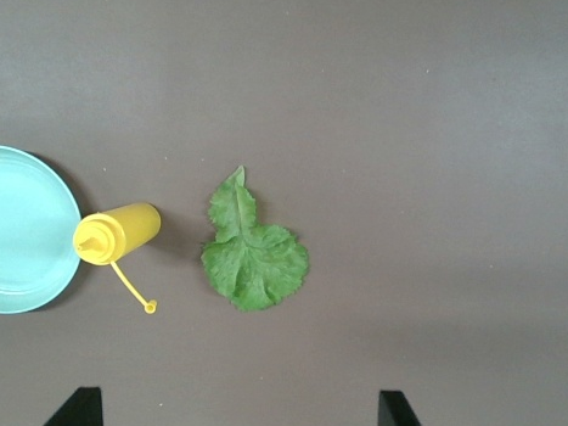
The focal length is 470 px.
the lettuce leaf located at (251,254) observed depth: 56 cm
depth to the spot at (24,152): 53 cm
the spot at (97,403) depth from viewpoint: 14 cm
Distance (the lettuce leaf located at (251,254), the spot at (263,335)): 11 cm
